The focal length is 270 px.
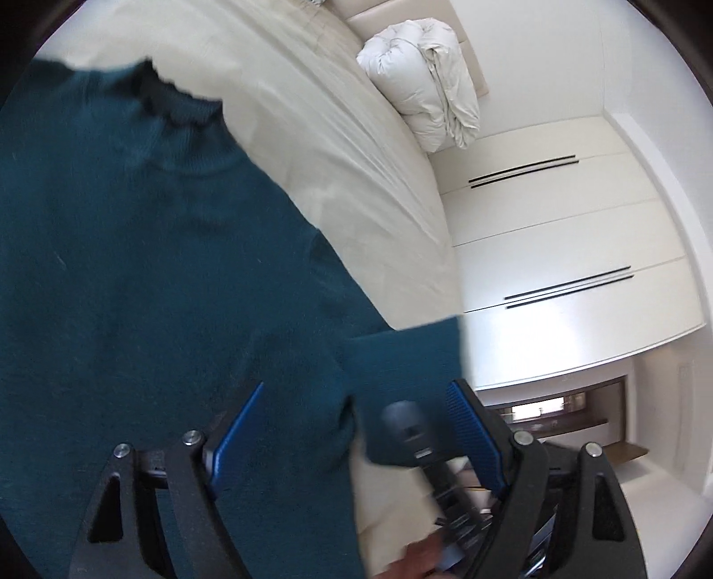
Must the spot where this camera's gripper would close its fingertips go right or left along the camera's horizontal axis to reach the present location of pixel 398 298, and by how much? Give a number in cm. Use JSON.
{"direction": "right", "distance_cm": 7.2}

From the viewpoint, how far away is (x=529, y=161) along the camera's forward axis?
1567 mm

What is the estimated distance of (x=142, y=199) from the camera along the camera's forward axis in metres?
0.12

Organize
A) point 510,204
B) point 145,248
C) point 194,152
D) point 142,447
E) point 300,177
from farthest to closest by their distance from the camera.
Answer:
point 510,204 → point 300,177 → point 194,152 → point 145,248 → point 142,447

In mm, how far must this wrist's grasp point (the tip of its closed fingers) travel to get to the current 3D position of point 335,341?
136

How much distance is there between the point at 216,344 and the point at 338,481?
6.42 inches

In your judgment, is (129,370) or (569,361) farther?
(569,361)

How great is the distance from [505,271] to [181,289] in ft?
5.92

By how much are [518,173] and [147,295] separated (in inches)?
88.16

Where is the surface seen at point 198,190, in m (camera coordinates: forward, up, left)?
(0.160, 0.084, 0.113)

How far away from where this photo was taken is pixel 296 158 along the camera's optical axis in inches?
11.36

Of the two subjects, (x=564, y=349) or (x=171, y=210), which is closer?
(x=171, y=210)

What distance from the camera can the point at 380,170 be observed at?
1.747ft

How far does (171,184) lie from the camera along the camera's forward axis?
14.0 centimetres

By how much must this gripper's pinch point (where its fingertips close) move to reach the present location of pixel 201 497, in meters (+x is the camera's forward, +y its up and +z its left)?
(-0.084, -0.011, 0.037)

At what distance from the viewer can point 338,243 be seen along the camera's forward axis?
1.096 feet

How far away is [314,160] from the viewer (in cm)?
32.3

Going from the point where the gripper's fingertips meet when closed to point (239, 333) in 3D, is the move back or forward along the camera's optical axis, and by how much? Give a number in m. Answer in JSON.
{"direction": "forward", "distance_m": 0.043}

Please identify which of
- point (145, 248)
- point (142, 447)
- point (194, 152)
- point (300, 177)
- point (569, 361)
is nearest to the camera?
point (142, 447)

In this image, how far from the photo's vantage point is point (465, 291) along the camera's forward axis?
5.654 ft

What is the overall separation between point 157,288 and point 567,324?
5.932 ft

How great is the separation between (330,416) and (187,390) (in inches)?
5.06

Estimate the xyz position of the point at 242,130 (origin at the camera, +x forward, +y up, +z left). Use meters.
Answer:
(0.215, 0.178, 0.114)

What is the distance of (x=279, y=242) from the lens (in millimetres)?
225

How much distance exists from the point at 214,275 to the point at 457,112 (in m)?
1.24

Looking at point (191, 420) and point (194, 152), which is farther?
point (194, 152)

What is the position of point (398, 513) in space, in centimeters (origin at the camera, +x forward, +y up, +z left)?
(31.6, -30.1, -6.1)
